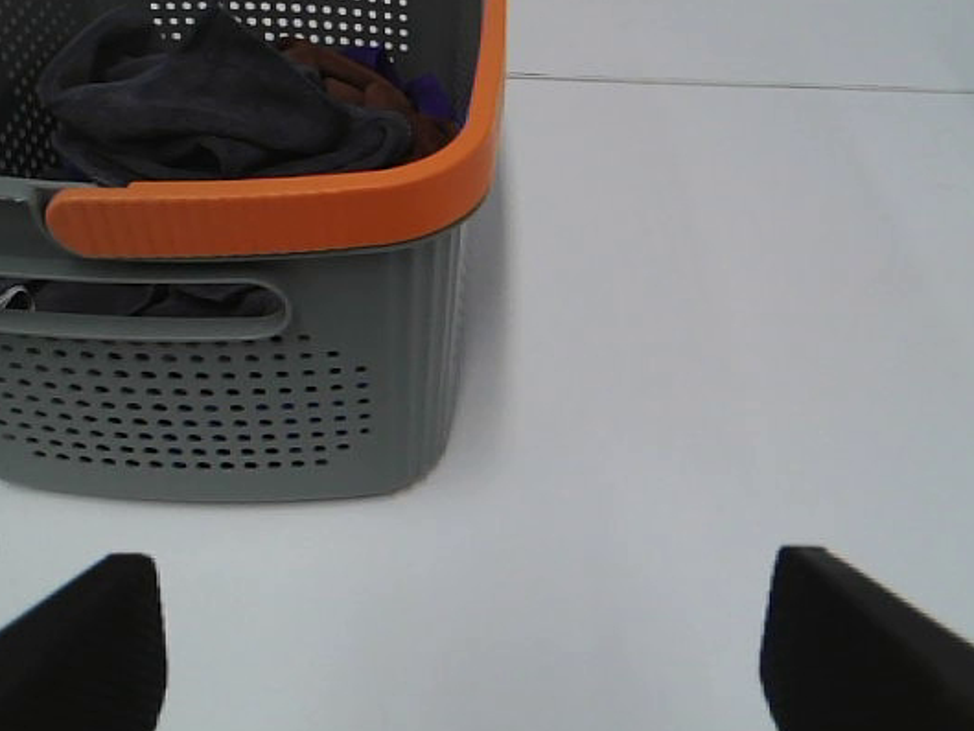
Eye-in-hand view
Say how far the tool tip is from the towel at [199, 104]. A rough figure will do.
The towel is located 395 millimetres from the end effector's fingertips.

